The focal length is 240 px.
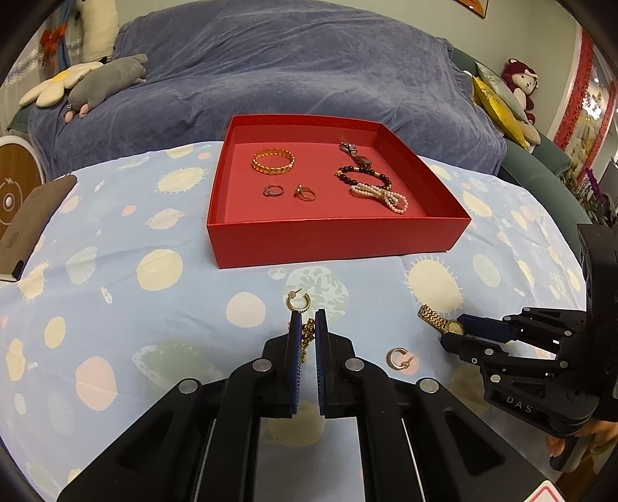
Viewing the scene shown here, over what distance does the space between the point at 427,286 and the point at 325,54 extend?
1140 mm

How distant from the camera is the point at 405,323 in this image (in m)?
0.181

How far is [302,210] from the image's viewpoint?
0.249 m

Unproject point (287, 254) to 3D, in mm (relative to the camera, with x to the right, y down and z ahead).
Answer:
(-18, -4, 190)

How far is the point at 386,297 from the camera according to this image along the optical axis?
19.4 cm

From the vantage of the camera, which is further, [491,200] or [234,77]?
[234,77]

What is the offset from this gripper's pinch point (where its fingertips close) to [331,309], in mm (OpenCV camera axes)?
(17, 4, 51)

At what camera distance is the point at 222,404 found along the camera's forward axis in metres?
0.057

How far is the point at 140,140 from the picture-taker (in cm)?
58.9

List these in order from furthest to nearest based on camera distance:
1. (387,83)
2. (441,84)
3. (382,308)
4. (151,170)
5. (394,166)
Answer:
(441,84), (387,83), (394,166), (151,170), (382,308)

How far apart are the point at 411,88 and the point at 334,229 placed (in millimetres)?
1157

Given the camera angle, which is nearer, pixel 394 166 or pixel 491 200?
pixel 394 166

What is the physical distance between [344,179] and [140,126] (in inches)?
29.66

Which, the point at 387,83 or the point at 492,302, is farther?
the point at 387,83

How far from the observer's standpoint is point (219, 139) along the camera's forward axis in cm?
66.9

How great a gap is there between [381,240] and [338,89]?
0.741 metres

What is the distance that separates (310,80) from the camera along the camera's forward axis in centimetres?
68.5

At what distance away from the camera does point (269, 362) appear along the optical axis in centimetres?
7.9

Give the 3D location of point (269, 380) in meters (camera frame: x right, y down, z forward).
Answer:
(-0.014, 0.042, 0.075)

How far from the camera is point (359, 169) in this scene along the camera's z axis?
12.22 inches

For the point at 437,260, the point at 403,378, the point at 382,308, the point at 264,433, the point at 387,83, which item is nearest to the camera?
the point at 264,433

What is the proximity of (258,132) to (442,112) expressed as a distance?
35.63 inches

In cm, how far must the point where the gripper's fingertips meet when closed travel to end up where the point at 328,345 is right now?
4.2

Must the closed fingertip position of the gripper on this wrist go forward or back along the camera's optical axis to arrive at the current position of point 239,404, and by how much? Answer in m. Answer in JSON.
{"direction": "back", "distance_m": 0.072}

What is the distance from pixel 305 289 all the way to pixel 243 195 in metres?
0.133

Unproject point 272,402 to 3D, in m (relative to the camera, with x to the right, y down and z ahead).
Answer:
(-0.012, 0.046, 0.067)

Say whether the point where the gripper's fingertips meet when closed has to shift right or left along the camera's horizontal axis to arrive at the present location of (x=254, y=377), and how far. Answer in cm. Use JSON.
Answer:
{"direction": "left", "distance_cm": 1.8}
